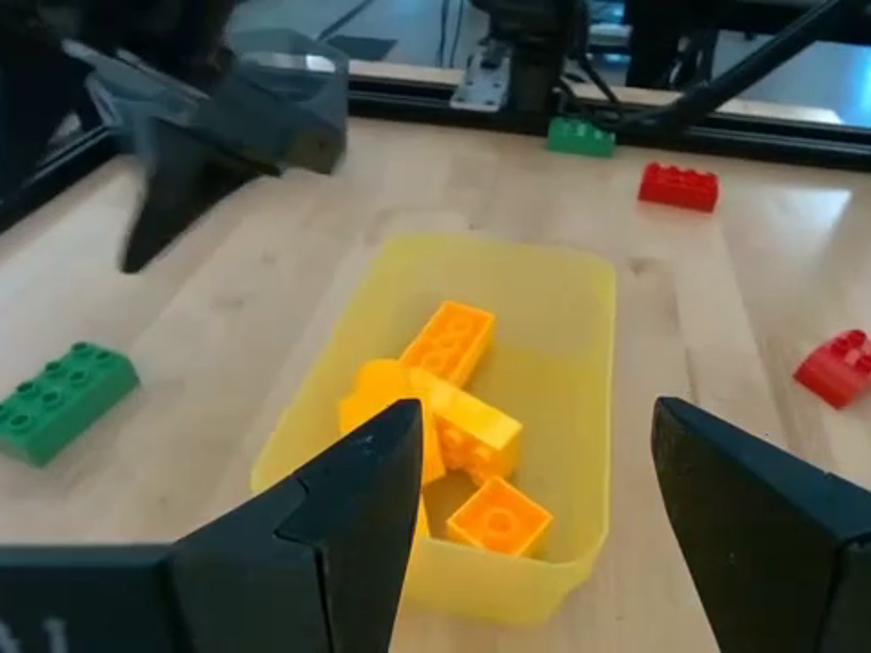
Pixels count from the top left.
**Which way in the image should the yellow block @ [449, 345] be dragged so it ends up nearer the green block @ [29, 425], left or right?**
left

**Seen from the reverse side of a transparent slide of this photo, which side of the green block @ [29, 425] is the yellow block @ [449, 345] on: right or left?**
left

